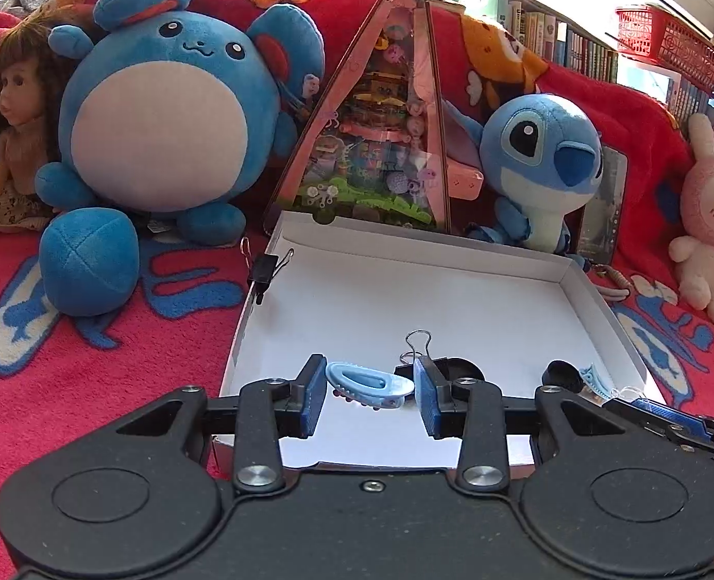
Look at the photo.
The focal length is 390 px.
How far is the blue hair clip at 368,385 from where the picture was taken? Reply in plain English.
Looks like 15.4 centimeters.
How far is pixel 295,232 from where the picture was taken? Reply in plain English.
Looks like 34.1 centimeters.
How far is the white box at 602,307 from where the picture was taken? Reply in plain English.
Looks like 30.9 centimeters.
